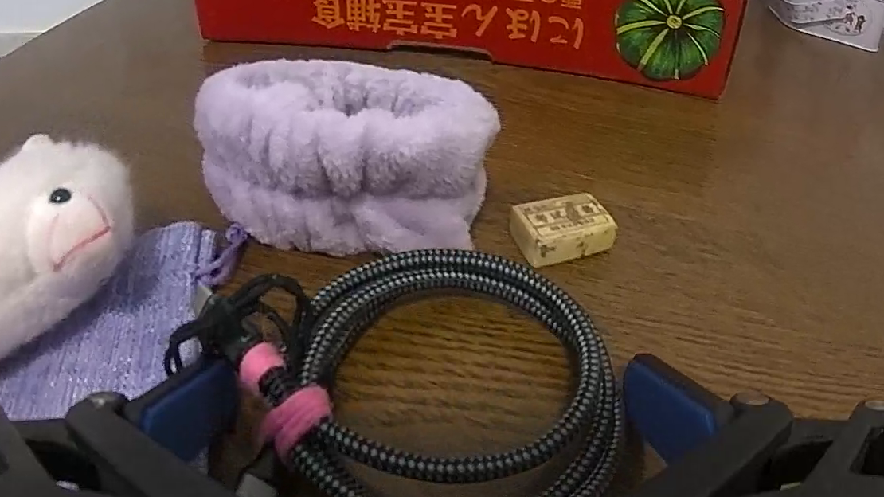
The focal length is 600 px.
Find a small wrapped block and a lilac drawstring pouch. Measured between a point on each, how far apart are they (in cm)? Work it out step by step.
Small wrapped block: pixel (562, 228), depth ≈ 19.1 cm
Lilac drawstring pouch: pixel (111, 350), depth ≈ 15.5 cm
Gap in the image plane ≈ 14.2 cm
Depth gap = 19.1 − 15.5 = 3.6 cm
Distance = √(gap in the image plane² + depth gap²) = √(14.2² + 3.6²) = 14.6 cm
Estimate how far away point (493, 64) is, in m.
0.321
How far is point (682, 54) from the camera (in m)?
0.286
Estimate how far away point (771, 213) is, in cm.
21.9
